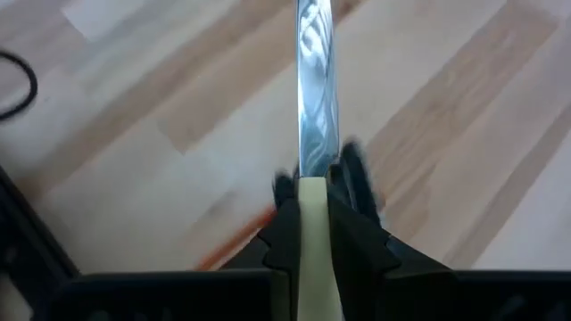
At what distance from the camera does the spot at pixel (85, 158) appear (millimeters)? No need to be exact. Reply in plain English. About 210 mm from the camera.
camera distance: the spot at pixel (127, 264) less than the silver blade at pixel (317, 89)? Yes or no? no
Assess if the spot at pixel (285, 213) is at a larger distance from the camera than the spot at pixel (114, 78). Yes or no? no
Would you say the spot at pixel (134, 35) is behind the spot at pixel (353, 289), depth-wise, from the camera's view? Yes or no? yes
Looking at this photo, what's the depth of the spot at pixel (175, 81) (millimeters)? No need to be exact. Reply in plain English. Approximately 230 mm.
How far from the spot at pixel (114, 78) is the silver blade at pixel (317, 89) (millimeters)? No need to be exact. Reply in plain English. Estimated: 197 mm.
